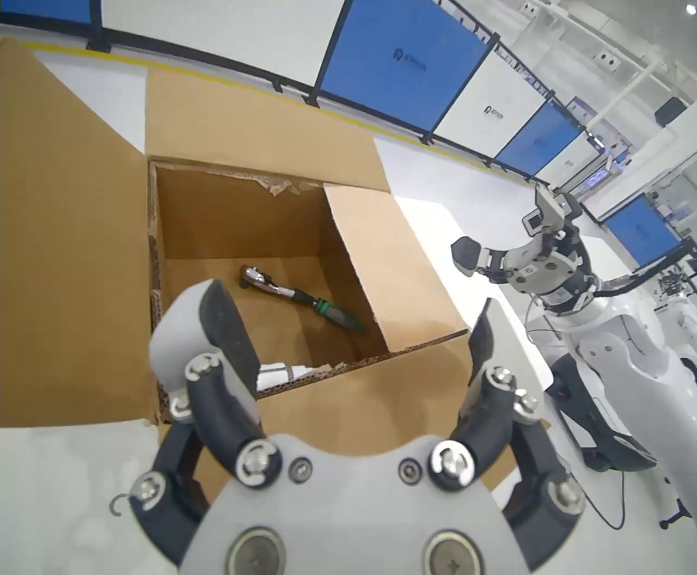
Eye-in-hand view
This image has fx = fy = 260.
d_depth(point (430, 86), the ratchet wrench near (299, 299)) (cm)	208
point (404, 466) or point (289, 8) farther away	point (289, 8)
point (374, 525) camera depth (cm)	5
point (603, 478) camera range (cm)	137
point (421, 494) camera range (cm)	5
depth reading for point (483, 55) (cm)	230
